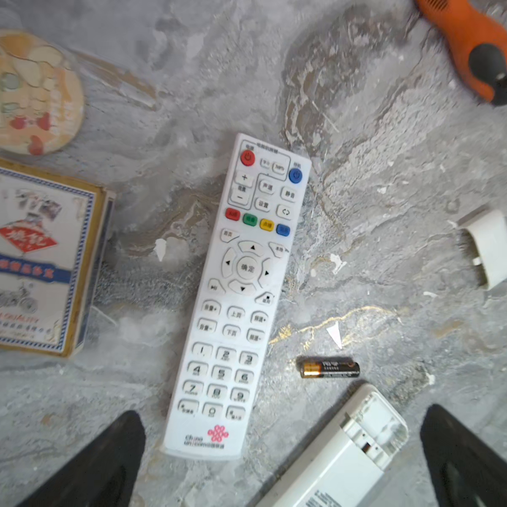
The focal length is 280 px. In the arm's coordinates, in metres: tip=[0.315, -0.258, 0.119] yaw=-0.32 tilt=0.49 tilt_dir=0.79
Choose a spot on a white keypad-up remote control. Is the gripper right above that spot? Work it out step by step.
White keypad-up remote control: pixel (235, 298)
Spot straight below the gripper: (247, 347)
Offset right in the image ≈ -0.007 m
Offset up in the image ≈ 0.028 m
Image right, in the arm's axes = (cos(yaw), sin(yaw)) = (cos(-0.32), sin(-0.32)) = (0.949, -0.315)
Image up, in the arm's axes = (-sin(yaw), cos(yaw)) = (0.315, 0.949)
Move = offset right × image right + offset up × image up = -0.007 × (0.949, -0.315) + 0.028 × (0.315, 0.949) = (0.002, 0.029) m
Target = tip + move = (0.315, -0.258) + (0.002, 0.029) = (0.317, -0.229) m
Distance to move = √(0.002² + 0.029²) = 0.029 m
Lined up (within 0.02 m)? 0.029 ≥ 0.02, so no
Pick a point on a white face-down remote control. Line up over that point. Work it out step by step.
White face-down remote control: pixel (350, 448)
Spot straight below the gripper: (247, 347)
Offset right in the image ≈ 0.073 m
Offset up in the image ≈ -0.074 m
Image right, in the arm's axes = (cos(yaw), sin(yaw)) = (cos(-0.32), sin(-0.32)) = (0.949, -0.315)
Image up, in the arm's axes = (-sin(yaw), cos(yaw)) = (0.315, 0.949)
Move = offset right × image right + offset up × image up = 0.073 × (0.949, -0.315) + (-0.074) × (0.315, 0.949) = (0.046, -0.093) m
Target = tip + move = (0.315, -0.258) + (0.046, -0.093) = (0.361, -0.351) m
Distance to move = √(0.046² + (-0.093)²) = 0.104 m
Lined up before moving (within 0.02 m)? 0.104 ≥ 0.02, so no
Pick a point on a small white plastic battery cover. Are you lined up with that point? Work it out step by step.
Small white plastic battery cover: pixel (490, 248)
Spot straight below the gripper: (247, 347)
Offset right in the image ≈ 0.191 m
Offset up in the image ≈ 0.057 m
Image right, in the arm's axes = (cos(yaw), sin(yaw)) = (cos(-0.32), sin(-0.32)) = (0.949, -0.315)
Image up, in the arm's axes = (-sin(yaw), cos(yaw)) = (0.315, 0.949)
Move = offset right × image right + offset up × image up = 0.191 × (0.949, -0.315) + 0.057 × (0.315, 0.949) = (0.199, -0.006) m
Target = tip + move = (0.315, -0.258) + (0.199, -0.006) = (0.514, -0.264) m
Distance to move = √(0.199² + (-0.006)²) = 0.199 m
Lined up (within 0.02 m)? 0.199 ≥ 0.02, so no
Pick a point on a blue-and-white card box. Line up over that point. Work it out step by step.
Blue-and-white card box: pixel (21, 254)
Spot straight below the gripper: (247, 347)
Offset right in the image ≈ -0.114 m
Offset up in the image ≈ 0.053 m
Image right, in the arm's axes = (cos(yaw), sin(yaw)) = (cos(-0.32), sin(-0.32)) = (0.949, -0.315)
Image up, in the arm's axes = (-sin(yaw), cos(yaw)) = (0.315, 0.949)
Move = offset right × image right + offset up × image up = -0.114 × (0.949, -0.315) + 0.053 × (0.315, 0.949) = (-0.091, 0.086) m
Target = tip + move = (0.315, -0.258) + (-0.091, 0.086) = (0.224, -0.172) m
Distance to move = √((-0.091)² + 0.086²) = 0.125 m
Lined up before moving (within 0.02 m)? 0.125 ≥ 0.02, so no
